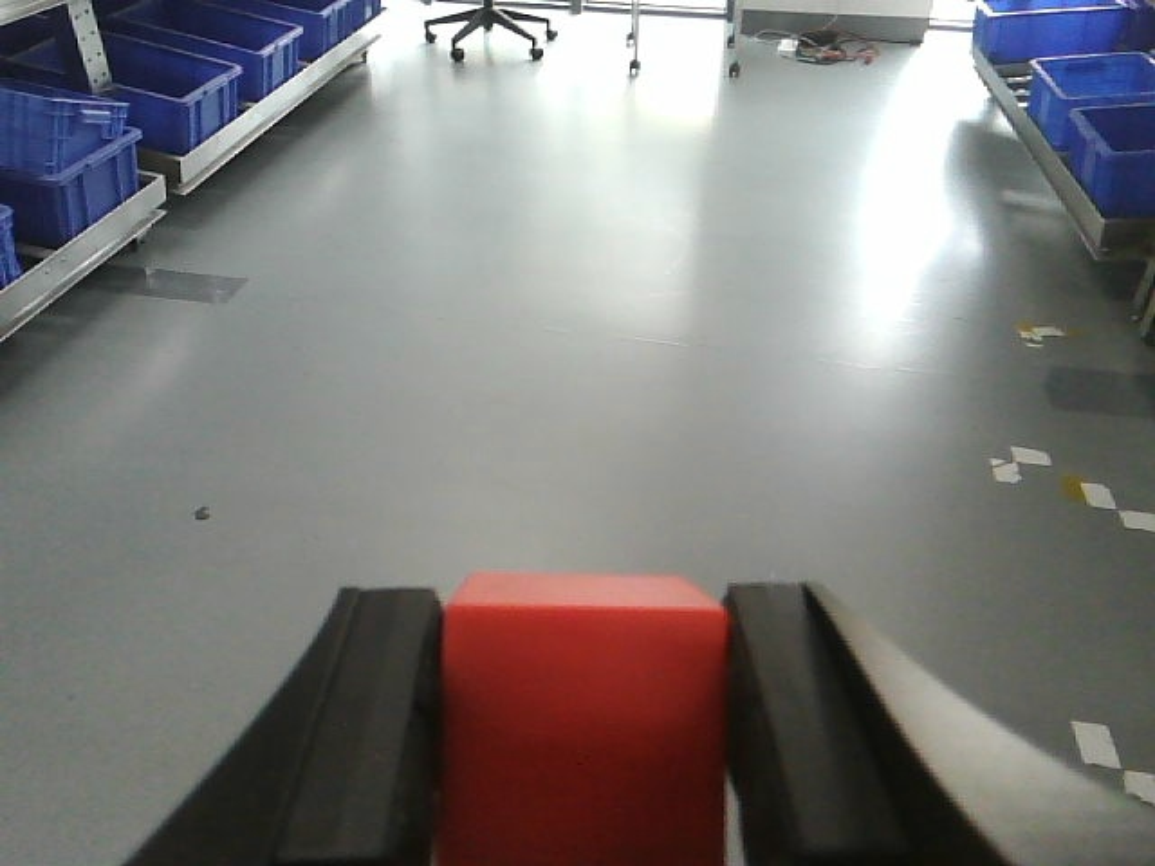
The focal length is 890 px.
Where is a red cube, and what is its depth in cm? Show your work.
Location: (583, 681)
Endpoints: (444, 719), (722, 723)
Size in the image = √((722 - 444)² + (723 - 719)²) = 278 px
Physical size ≈ 3.2 cm
Depth = focal length × physical size / size in the image = 890 × 3.2 / 278 = 10.2 cm
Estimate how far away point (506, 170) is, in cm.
294.5
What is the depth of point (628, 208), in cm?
270.6
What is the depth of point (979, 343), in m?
2.103
